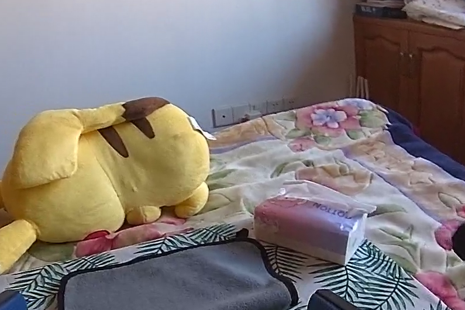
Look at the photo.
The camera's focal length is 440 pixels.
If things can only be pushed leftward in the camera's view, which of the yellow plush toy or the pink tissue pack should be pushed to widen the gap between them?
The yellow plush toy
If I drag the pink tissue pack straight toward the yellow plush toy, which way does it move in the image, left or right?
Left
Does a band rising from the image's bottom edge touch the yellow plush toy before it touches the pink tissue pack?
No
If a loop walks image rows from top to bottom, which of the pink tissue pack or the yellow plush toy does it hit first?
The yellow plush toy
